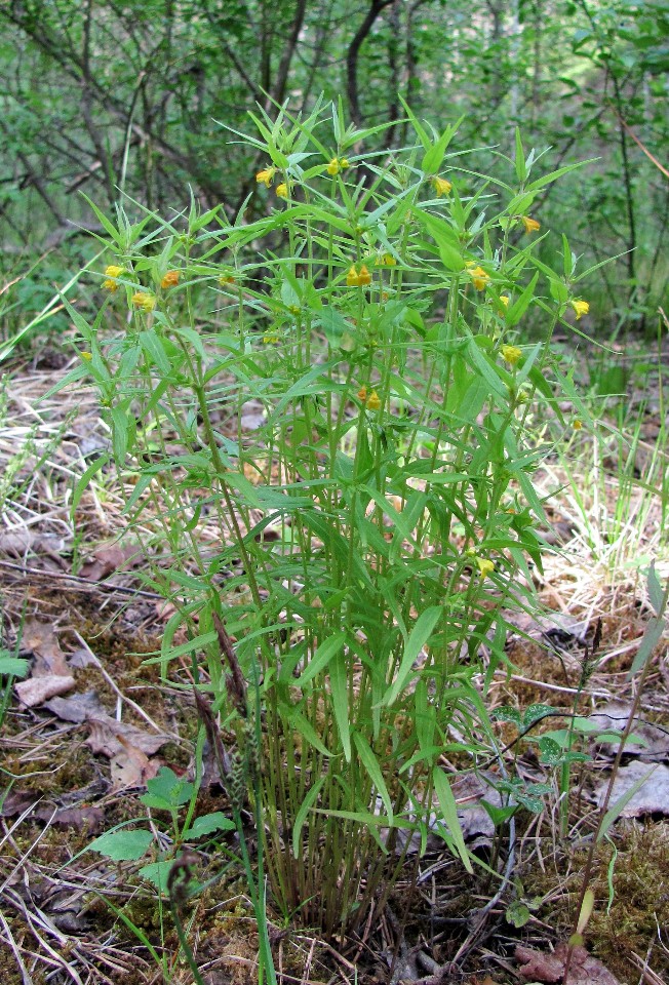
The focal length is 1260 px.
Farther one, the green leaf at (x=341, y=702) or the fallen dry leaf at (x=113, y=739)? Answer in a sentence.
Answer: Between the green leaf at (x=341, y=702) and the fallen dry leaf at (x=113, y=739), the one lying at greater depth is the fallen dry leaf.
The green plant at (x=337, y=475) — how long is it? Answer in a sentence.
Answer: The maximum extent of the green plant at (x=337, y=475) is roughly 327 mm.
What is the direct line distance between the green leaf at (x=341, y=702) and the fallen dry leaf at (x=113, y=739)? Answer in a sentence.
Answer: The green leaf at (x=341, y=702) and the fallen dry leaf at (x=113, y=739) are 228 mm apart.
